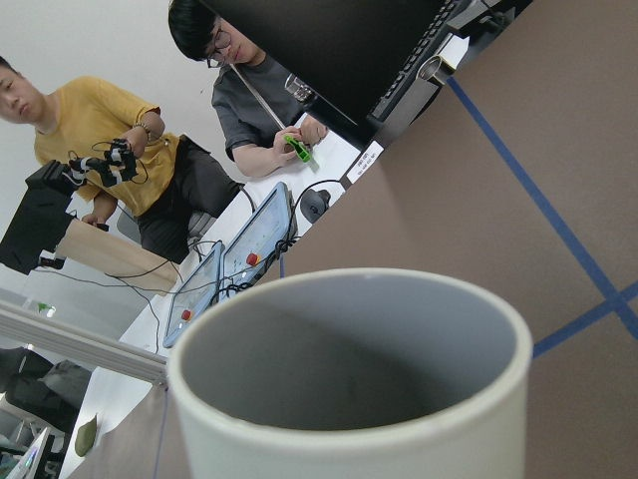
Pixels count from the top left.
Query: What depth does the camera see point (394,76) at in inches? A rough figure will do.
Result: 28 inches
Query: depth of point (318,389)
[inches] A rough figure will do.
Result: 6 inches
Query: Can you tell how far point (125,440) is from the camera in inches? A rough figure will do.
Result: 41 inches
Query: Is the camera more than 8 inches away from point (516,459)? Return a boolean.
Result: False
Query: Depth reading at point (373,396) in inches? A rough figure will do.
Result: 6 inches
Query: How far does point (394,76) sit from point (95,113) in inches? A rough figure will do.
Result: 62 inches
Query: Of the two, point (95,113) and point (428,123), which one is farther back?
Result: Point (95,113)
